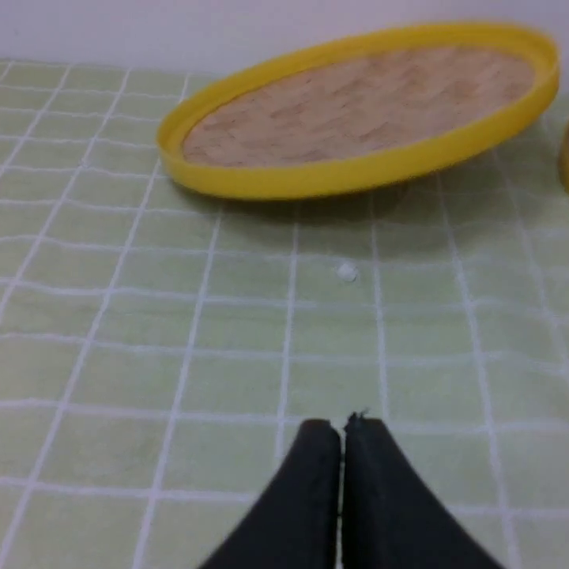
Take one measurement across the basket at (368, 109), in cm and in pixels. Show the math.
Actual size ≈ 24.3 cm
Edges: (161, 159), (557, 66)
Size in the image = √((557 − 161)² + (159 − 66)²) = 407 px
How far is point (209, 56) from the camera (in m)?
0.593
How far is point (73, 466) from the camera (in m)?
0.290
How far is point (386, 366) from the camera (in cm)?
35.0
